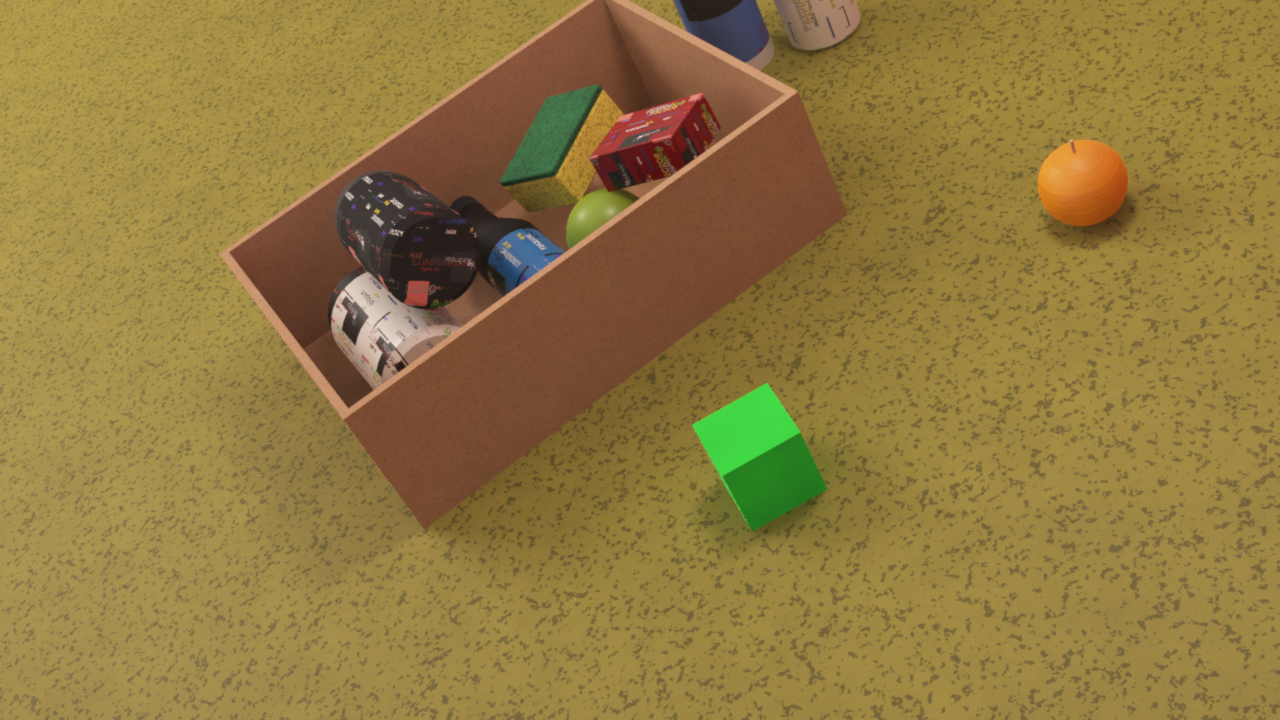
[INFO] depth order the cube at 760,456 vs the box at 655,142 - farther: the box
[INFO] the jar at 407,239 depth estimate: 116.1 cm
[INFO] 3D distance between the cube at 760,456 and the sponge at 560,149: 37.2 cm
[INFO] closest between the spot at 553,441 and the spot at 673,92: the spot at 553,441
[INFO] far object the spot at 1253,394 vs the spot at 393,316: the spot at 393,316
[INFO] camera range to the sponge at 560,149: 127.0 cm
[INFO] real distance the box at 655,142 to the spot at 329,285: 34.2 cm
